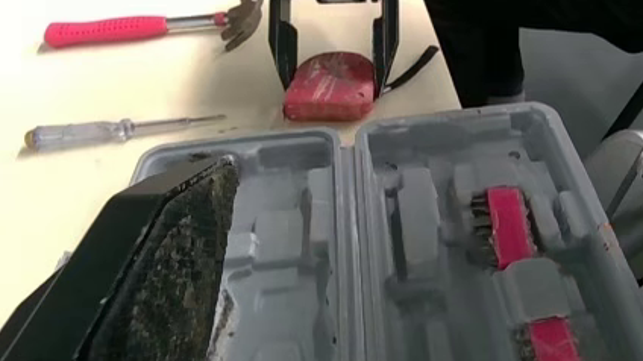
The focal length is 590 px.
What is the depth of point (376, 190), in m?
0.320
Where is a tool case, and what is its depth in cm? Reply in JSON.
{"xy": [363, 325], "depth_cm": 26.2}
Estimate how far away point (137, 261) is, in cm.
6.4
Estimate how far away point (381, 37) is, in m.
0.382
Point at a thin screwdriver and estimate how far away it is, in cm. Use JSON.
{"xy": [93, 132], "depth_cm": 38.5}
